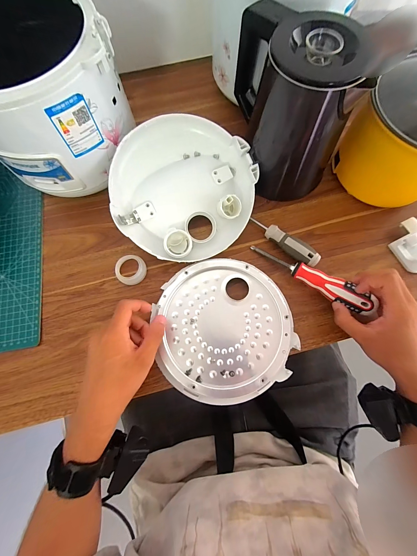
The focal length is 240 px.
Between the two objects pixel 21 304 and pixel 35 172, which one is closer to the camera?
pixel 35 172

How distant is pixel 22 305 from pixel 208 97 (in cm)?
49.9

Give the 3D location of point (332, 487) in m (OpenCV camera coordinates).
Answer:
(0.156, 0.266, 0.300)

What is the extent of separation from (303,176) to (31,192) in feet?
1.508

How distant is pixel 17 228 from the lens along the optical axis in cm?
38.9

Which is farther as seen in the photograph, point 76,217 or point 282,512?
point 76,217

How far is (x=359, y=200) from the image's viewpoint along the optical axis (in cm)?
38.9

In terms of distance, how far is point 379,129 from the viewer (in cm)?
29.6

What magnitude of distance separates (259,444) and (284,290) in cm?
25.6

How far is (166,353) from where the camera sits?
318 mm

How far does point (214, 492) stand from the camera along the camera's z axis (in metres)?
0.302

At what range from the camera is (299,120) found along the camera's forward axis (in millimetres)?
307

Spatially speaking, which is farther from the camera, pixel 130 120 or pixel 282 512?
pixel 130 120

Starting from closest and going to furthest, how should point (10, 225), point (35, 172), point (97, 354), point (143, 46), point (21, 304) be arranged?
point (97, 354) → point (35, 172) → point (21, 304) → point (10, 225) → point (143, 46)

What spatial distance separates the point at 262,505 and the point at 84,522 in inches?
7.93

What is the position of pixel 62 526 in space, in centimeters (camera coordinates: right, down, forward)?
(-15.1, 25.8, 24.5)

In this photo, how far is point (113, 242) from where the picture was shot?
0.384 meters

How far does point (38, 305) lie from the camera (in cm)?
35.7

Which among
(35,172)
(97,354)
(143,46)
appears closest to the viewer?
(97,354)

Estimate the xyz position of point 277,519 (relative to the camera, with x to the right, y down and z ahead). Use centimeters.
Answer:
(7.7, 27.1, 26.6)

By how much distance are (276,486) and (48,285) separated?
42.3 cm

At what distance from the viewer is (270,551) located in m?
0.237

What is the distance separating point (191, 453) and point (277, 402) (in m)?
0.175
